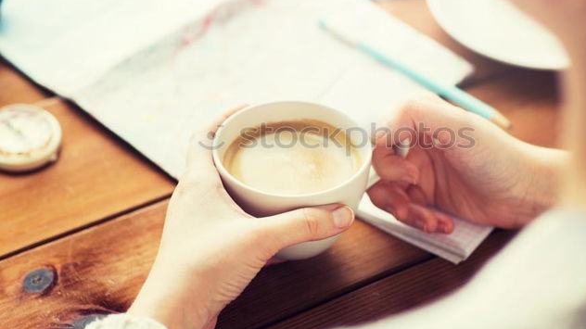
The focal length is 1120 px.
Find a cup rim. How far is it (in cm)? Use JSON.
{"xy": [284, 196], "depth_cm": 62.8}
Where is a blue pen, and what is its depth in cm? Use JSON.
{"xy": [424, 81], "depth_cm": 81.0}
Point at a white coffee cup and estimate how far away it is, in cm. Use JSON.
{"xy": [294, 201], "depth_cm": 62.9}
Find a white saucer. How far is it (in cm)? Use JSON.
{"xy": [487, 17], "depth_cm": 88.1}
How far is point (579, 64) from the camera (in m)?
0.468
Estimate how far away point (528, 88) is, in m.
0.818
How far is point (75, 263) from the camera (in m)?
0.680
